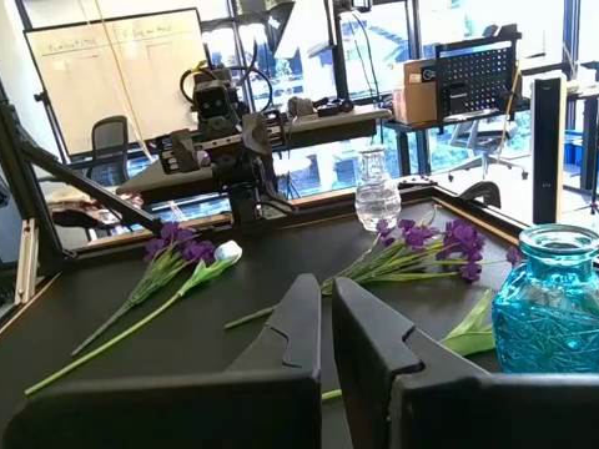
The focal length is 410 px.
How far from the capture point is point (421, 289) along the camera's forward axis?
0.480 metres

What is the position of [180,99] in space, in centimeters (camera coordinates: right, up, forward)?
(-92.4, 97.2, 314.5)

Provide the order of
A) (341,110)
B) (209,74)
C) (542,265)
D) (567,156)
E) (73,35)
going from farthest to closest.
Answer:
1. (567,156)
2. (73,35)
3. (341,110)
4. (209,74)
5. (542,265)

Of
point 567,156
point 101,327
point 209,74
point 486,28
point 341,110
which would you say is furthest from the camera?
point 567,156

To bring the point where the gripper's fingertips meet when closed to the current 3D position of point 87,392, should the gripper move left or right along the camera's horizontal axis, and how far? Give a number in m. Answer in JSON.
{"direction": "left", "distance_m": 0.029}

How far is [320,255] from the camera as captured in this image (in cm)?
62.2

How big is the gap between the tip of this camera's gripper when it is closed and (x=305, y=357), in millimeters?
46

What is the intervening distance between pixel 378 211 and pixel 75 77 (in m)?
3.081

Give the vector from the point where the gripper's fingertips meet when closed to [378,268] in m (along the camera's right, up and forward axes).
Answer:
(0.092, -0.038, 0.416)

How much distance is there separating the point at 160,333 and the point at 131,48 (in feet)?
10.104

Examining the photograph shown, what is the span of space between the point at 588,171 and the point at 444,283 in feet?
10.744

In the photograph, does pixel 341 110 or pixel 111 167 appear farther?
pixel 111 167

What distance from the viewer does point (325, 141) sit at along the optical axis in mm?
1140

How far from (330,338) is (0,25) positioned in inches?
147.76

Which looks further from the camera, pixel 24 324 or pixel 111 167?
pixel 111 167

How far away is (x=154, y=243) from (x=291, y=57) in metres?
2.859

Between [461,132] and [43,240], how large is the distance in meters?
3.542

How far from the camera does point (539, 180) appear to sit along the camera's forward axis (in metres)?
2.359

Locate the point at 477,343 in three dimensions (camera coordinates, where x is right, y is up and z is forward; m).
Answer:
(0.160, -0.107, 0.364)

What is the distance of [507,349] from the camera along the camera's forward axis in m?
0.271

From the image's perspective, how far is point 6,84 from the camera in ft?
9.645

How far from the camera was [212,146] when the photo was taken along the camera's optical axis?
56.7 centimetres

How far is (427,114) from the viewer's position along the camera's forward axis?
2399 millimetres

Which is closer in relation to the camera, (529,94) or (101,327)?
(101,327)

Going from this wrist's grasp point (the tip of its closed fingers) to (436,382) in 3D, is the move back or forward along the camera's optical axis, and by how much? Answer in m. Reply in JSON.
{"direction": "back", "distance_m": 0.055}

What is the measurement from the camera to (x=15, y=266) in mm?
762

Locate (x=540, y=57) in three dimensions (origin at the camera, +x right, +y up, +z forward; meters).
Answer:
(1.434, 0.990, 2.395)
